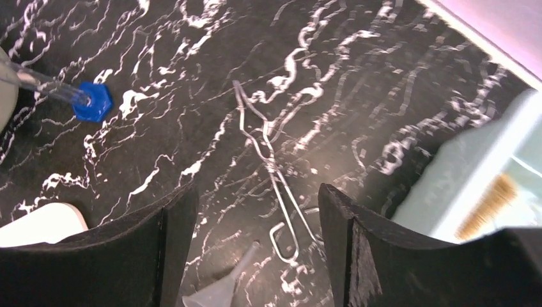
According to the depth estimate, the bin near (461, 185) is 21cm from the camera.
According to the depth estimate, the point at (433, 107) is 35cm from the camera.
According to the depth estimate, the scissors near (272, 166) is 35cm from the camera.
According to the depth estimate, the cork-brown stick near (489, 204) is 32cm from the camera.
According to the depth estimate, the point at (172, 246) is 11cm from the camera.
